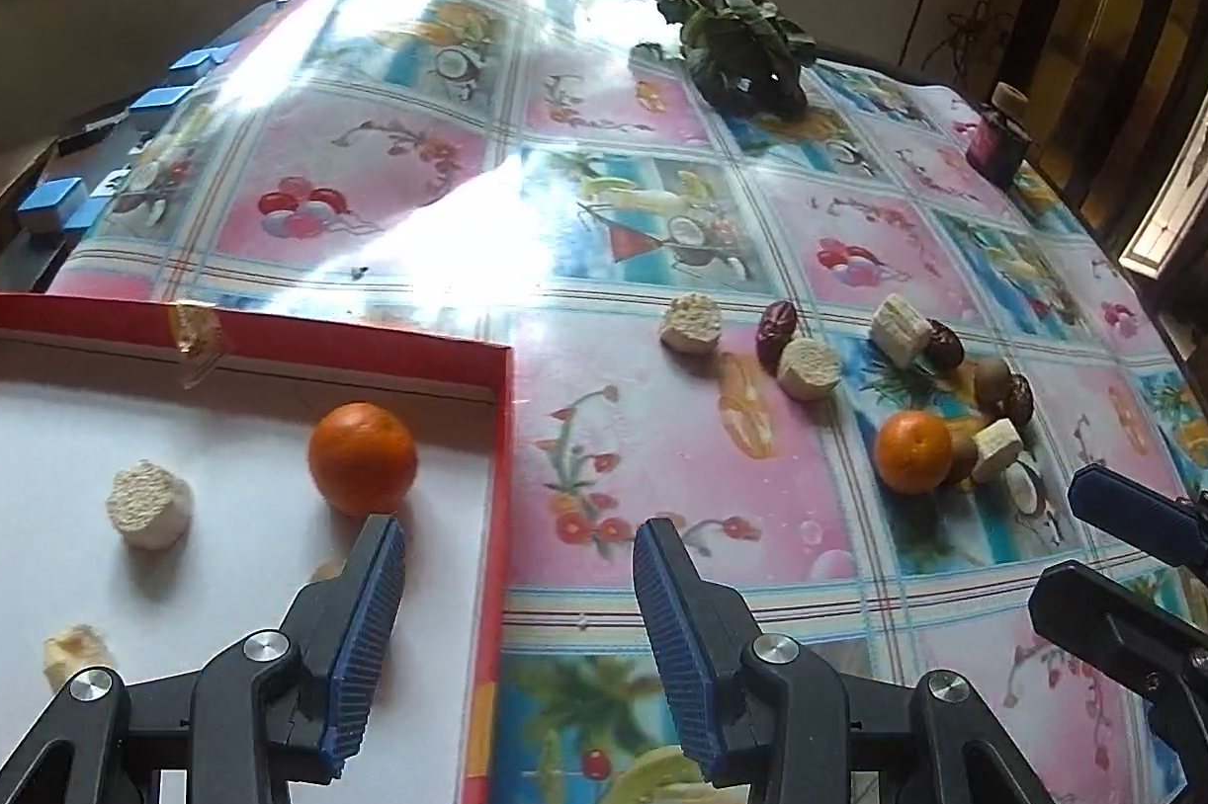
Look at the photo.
If the orange at (x=362, y=450) were pushed sideways toward the image's nearest edge, would it go left or right?
1) right
2) left
=> 2
If one arm comes in from the left edge of the photo and another from the right, which arm is farther from the orange at (x=362, y=450), left or right?
1) left
2) right
=> 2
